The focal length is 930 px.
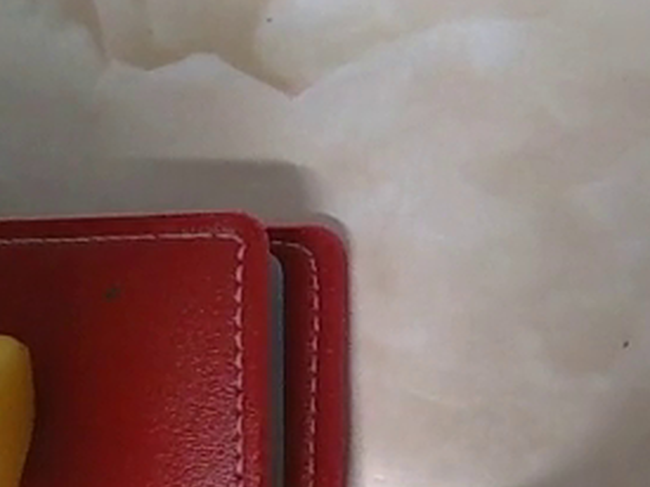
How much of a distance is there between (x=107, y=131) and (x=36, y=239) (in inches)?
0.90

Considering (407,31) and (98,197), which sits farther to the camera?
(98,197)

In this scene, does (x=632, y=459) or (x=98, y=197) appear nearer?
(x=632, y=459)

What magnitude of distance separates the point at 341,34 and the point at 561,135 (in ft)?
0.12

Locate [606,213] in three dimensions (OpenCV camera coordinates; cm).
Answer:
(3.6, -0.4, 11.7)

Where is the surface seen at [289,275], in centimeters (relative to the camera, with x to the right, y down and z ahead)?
(-0.5, 0.5, 13.2)

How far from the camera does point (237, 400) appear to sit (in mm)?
125

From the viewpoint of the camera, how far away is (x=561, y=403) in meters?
0.12

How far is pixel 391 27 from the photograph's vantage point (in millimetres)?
131

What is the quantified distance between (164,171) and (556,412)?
7.1 cm

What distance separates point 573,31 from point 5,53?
3.76 inches

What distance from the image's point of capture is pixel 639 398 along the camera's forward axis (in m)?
0.12

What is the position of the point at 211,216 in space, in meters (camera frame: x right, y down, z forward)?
(-0.015, -0.003, 0.129)

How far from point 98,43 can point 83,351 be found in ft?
0.17

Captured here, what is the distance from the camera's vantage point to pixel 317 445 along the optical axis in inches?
5.15

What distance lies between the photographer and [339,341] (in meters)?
0.13

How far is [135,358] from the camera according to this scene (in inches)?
5.20

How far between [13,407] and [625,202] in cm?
8.6

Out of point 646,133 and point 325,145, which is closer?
point 646,133

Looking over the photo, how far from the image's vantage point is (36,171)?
0.529ft

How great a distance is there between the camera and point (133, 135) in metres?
0.15
